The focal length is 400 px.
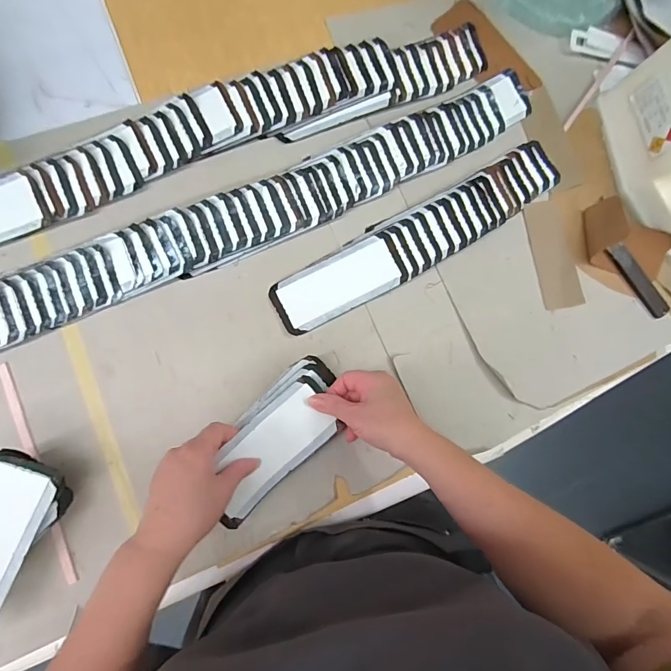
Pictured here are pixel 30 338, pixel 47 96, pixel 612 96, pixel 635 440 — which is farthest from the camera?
pixel 635 440

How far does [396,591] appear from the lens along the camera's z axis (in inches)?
11.40

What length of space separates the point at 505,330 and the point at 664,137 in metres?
0.30

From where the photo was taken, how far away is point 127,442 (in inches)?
17.60

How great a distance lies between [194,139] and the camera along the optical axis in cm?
49.4

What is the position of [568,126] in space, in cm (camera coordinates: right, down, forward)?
(32.3, -28.9, 55.9)

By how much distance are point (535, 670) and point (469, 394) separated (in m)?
0.34

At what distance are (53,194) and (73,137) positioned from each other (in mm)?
77

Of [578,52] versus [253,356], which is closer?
[253,356]

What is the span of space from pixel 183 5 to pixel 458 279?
19.69 inches

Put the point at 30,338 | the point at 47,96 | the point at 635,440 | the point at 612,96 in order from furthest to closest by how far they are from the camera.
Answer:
the point at 635,440 → the point at 612,96 → the point at 47,96 → the point at 30,338

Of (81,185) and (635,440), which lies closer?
(81,185)

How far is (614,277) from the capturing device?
547 mm

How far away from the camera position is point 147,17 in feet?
1.70

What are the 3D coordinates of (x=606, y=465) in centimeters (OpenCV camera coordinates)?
(98.9, 47.4, 147.8)

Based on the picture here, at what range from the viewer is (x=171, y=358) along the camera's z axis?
0.47 metres

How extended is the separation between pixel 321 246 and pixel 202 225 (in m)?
0.14

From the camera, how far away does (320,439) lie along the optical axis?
1.438ft

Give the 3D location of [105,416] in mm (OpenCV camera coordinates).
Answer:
(-258, 91, 453)

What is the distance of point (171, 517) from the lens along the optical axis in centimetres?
32.8

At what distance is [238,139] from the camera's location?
19.84 inches

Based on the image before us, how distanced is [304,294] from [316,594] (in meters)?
0.31

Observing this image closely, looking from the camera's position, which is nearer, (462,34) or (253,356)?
(253,356)
